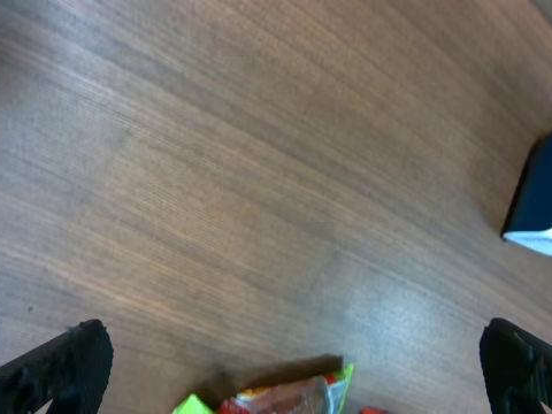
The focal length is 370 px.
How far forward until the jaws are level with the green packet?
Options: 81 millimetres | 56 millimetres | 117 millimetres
117 millimetres
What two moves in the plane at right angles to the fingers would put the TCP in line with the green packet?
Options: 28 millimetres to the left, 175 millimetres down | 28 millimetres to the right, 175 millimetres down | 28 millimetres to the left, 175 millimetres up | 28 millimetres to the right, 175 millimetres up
28 millimetres to the right, 175 millimetres down
